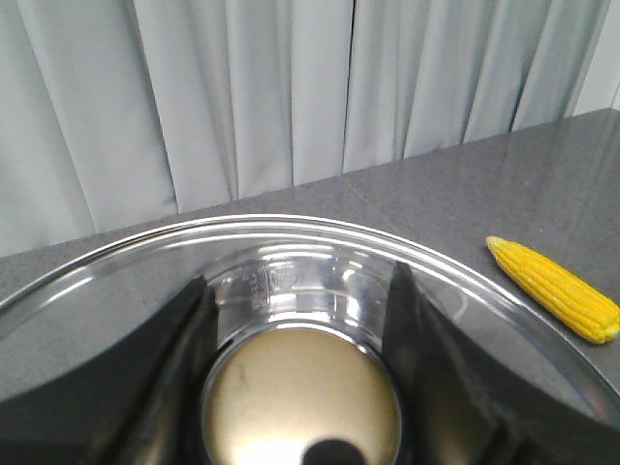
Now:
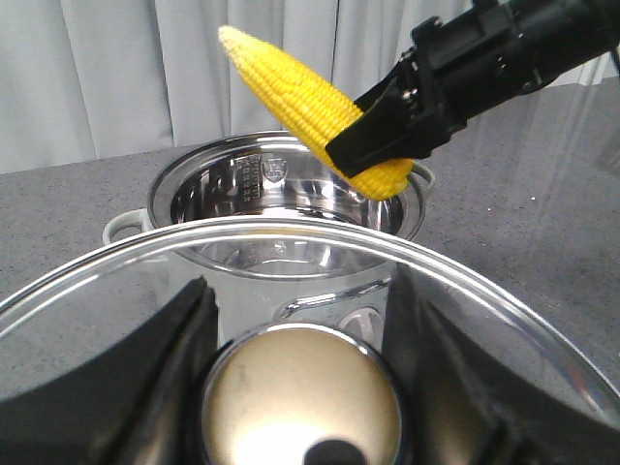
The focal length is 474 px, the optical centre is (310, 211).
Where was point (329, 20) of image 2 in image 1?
[340, 72]
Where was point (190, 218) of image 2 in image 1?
hidden
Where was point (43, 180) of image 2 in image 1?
[38, 266]
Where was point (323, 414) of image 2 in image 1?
moved
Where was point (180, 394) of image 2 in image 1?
on the gripper
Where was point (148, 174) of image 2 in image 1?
hidden
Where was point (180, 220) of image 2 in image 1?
hidden
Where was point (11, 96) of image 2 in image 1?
[0, 182]
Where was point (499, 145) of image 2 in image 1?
[529, 196]
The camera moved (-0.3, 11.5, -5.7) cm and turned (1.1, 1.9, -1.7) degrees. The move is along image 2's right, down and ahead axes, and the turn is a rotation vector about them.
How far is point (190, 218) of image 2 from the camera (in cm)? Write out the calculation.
Match in image 1: hidden, so can't triangulate
Depth: about 43.6 cm
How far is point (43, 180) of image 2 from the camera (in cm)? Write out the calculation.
Match in image 1: (38, 266)
Lens distortion: small
Corrected for the turn = (38, 266) rotated by (-1.1, -1.9, 1.7) degrees = (14, 268)
Parallax in y = 268 - 180 = 88 px
Pixels from centre = 268 - 211 = 57 px
Depth = (focal length * move down - pixels from centre * move ahead) / parallax = (474 * 11.5 - 57 * (-5.7)) / 88 = (5451 - (-324.9)) / 88 = 5775.9 / 88 = 65.6 cm
